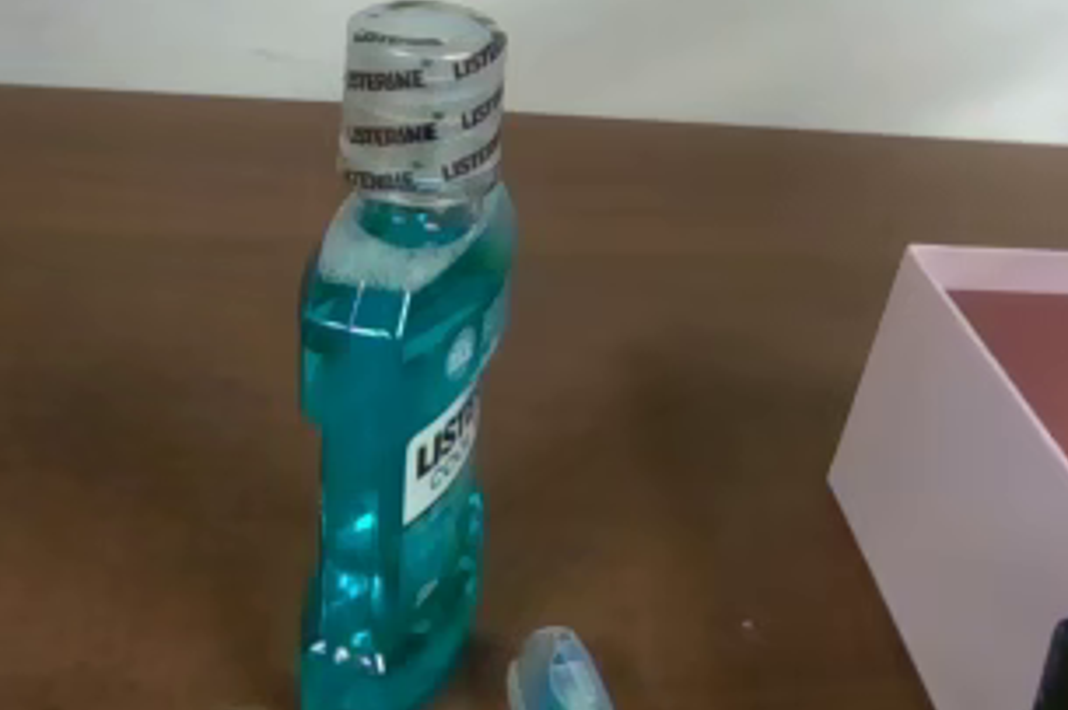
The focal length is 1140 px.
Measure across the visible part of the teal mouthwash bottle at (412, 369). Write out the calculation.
True size ≈ 3.8 cm
Opposite edges: (302, 358), (476, 376)
Apparent size = √((476 - 302)² + (376 - 358)²) = 175 px
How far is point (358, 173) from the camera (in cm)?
22.4
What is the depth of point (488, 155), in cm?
23.0
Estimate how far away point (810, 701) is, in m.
0.31
